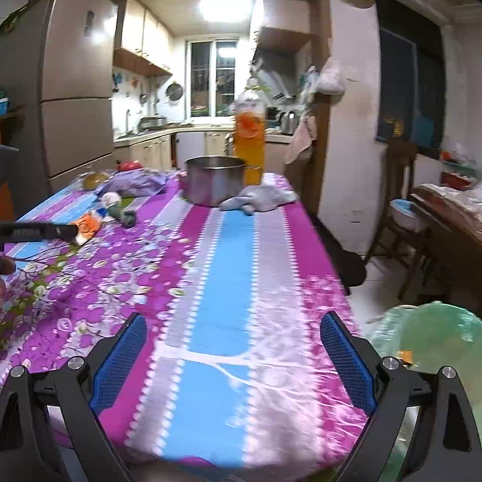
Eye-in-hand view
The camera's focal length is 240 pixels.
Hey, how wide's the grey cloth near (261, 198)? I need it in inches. roughly 2.2 inches
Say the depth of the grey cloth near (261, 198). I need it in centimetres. roughly 46.5 centimetres
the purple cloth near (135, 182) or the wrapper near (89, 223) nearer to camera the wrapper
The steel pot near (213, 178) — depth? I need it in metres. roughly 0.463 metres
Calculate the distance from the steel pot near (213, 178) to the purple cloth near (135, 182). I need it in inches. roughly 8.4 inches
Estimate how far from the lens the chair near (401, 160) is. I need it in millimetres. roughly 1241 millimetres
